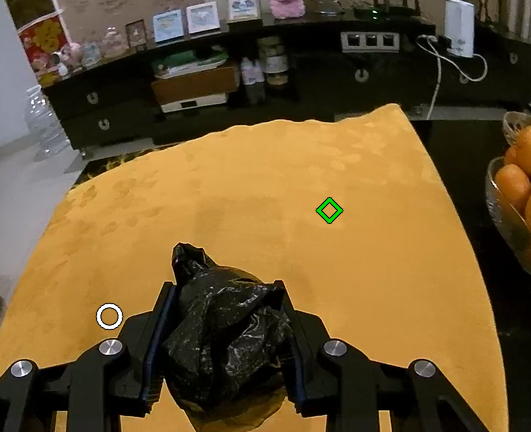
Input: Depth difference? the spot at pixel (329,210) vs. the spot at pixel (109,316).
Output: The spot at pixel (329,210) sits deeper in the scene than the spot at pixel (109,316), by 7.0 centimeters.
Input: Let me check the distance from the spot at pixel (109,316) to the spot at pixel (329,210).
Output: The 3D distance between the spot at pixel (109,316) and the spot at pixel (329,210) comes to 26.1 centimeters.
